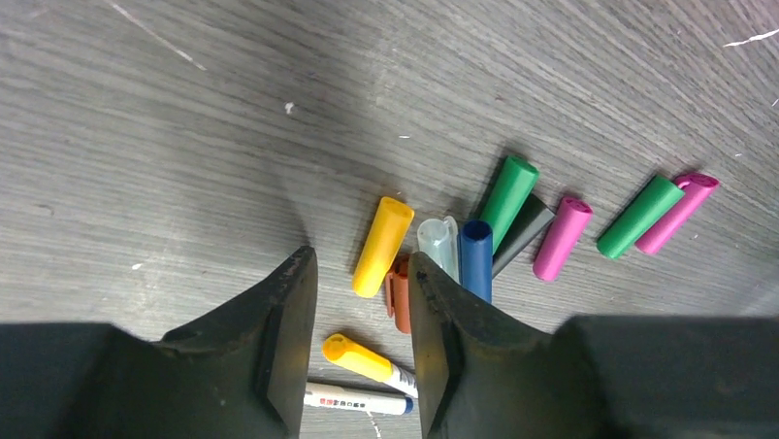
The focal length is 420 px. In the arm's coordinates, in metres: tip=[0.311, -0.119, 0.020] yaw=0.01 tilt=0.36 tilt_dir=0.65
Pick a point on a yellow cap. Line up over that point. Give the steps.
Yellow cap: at (394, 213)
Spot straight below the gripper: (360, 258)
Gap right in the picture ≈ 0.009 m
Gap up in the picture ≈ 0.023 m
Picture right, in the arm's axes = (cos(yaw), sin(yaw)) = (cos(0.01), sin(0.01)) = (1.000, 0.010)
Picture up, in the arm's axes = (-sin(yaw), cos(yaw)) = (-0.010, 1.000)
Move = gap right · picture right + gap up · picture up = 0.009 · (1.000, 0.010) + 0.023 · (-0.010, 1.000) = (0.009, 0.023) m
Goal = tip + move = (0.311, -0.119) + (0.009, 0.023) = (0.320, -0.096) m
Distance to move = √(0.009² + 0.023²) = 0.025 m
Lined up to begin with (within 0.02 m)? 0.025 ≥ 0.02, so no
